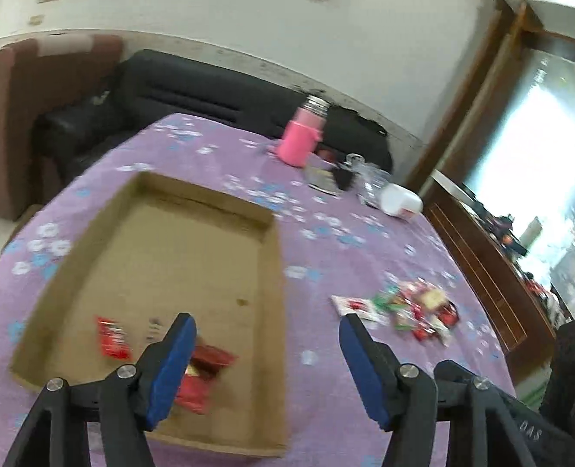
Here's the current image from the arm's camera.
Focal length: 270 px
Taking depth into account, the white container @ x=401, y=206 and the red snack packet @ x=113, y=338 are 27 inches apart.
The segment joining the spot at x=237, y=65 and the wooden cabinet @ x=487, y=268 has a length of 71 inches.
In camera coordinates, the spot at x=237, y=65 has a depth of 56 inches.
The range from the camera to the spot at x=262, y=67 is 58 inches.
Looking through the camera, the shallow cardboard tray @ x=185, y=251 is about 11 inches away.
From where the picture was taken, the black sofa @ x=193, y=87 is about 50 inches away.
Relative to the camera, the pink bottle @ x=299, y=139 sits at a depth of 25 inches.
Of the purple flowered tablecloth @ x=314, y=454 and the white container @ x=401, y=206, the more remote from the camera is the white container.
